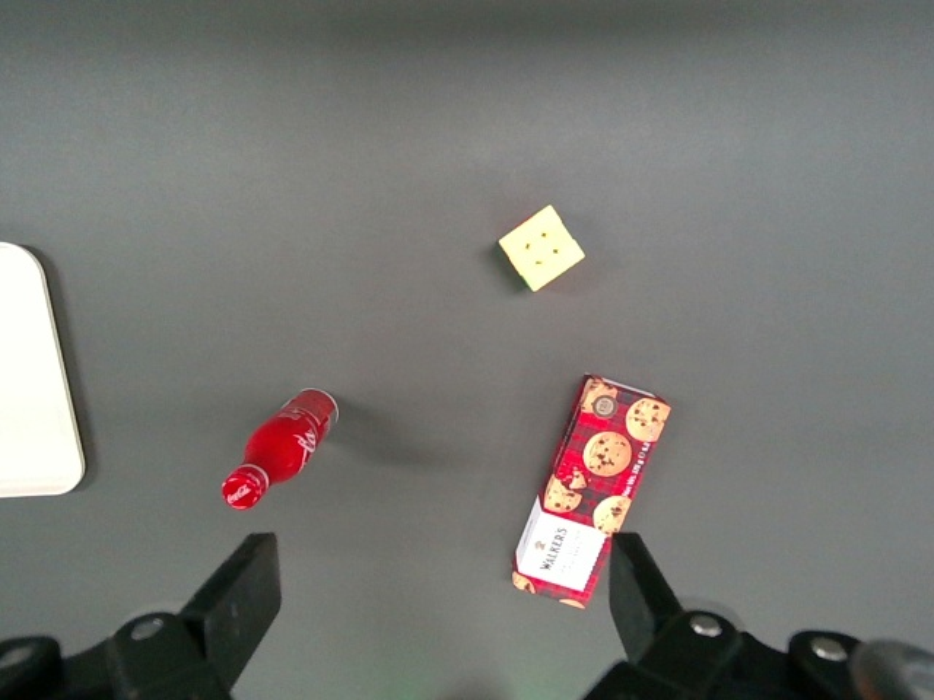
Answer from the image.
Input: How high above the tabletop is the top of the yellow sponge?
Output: Its top is 5.6 cm up.
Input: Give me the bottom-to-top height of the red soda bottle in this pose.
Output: Its top is 18.5 cm up.
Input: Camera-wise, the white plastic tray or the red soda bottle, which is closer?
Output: The red soda bottle is closer.
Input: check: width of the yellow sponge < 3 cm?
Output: No
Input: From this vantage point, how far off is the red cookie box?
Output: Looks like 55.8 cm.
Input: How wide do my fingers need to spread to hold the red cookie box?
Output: It measures about 8.8 cm.
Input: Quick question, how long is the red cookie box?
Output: It measures roughly 24.3 cm.
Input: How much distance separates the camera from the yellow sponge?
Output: It's roughly 50.6 cm from the lens.
